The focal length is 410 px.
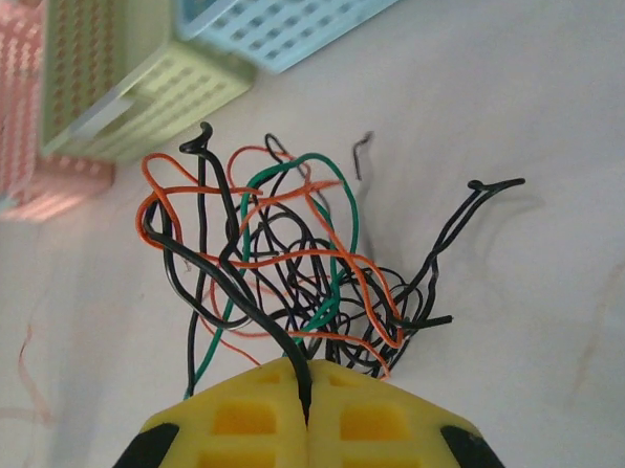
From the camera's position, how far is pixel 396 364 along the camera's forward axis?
0.732 feet

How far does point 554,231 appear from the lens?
0.608ft

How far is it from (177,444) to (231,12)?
234mm

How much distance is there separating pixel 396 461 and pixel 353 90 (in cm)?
23.8

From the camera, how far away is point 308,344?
24.9 centimetres

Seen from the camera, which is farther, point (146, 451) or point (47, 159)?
point (47, 159)

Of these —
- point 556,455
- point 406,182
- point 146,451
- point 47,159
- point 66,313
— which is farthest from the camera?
point 66,313

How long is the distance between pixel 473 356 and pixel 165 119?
0.29 m

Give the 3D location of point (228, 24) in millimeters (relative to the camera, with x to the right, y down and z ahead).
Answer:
(-50, -124, 239)

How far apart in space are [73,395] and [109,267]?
0.15 metres

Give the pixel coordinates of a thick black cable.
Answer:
(244,284)

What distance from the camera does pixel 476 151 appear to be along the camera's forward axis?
0.21m

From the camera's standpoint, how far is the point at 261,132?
310 millimetres

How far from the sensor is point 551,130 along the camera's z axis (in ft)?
0.63

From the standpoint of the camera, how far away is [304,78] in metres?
0.29

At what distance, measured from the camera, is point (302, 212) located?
0.905ft

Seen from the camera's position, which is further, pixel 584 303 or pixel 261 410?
pixel 584 303

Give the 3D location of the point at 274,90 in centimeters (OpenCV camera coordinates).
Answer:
(-2.9, -10.8, 30.6)
